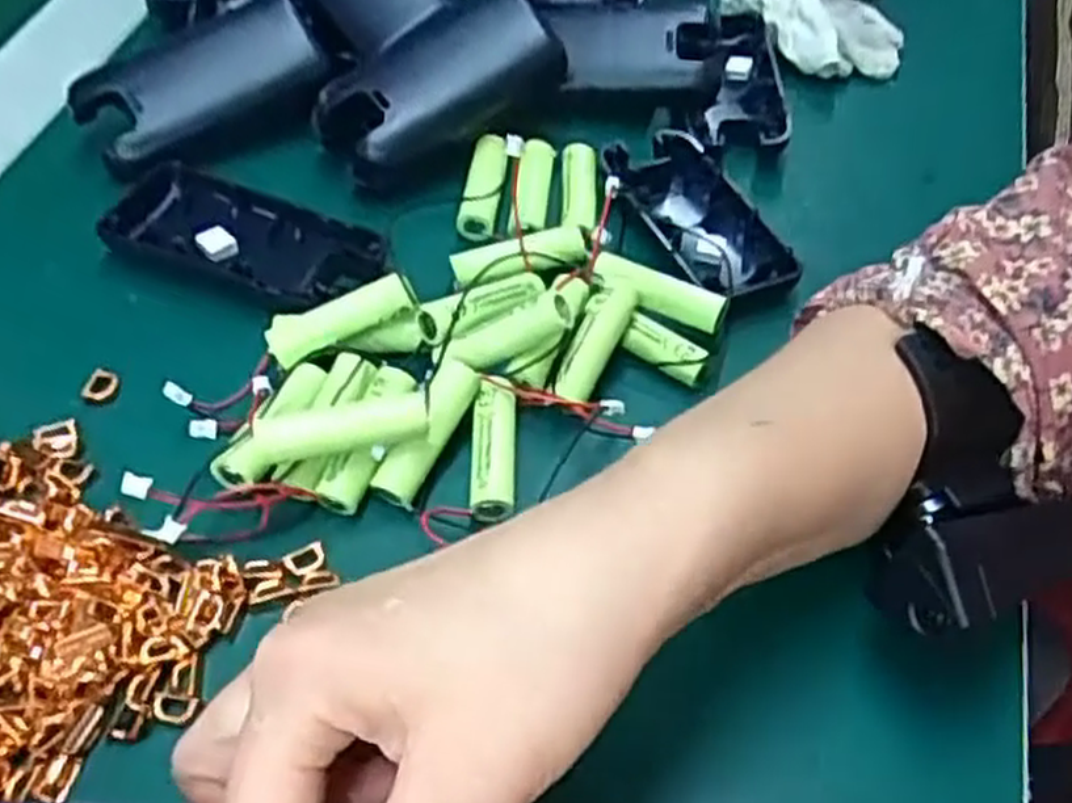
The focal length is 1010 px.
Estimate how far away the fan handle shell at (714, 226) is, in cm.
39.3
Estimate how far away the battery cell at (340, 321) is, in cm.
34.6
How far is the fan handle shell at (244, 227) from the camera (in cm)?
36.6
